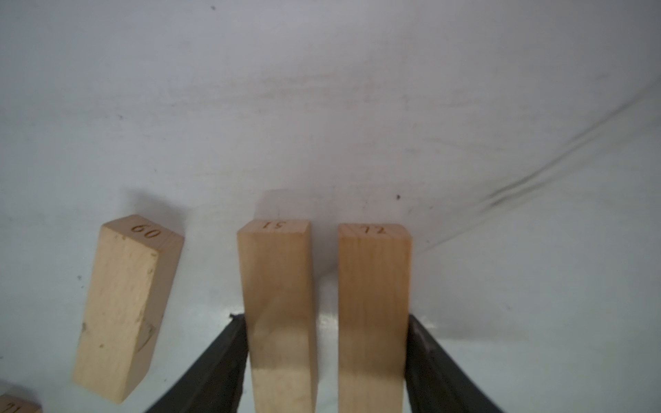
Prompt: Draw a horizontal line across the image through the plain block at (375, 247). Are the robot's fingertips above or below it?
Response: below

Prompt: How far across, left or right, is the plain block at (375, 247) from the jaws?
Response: 1.8 centimetres to the right

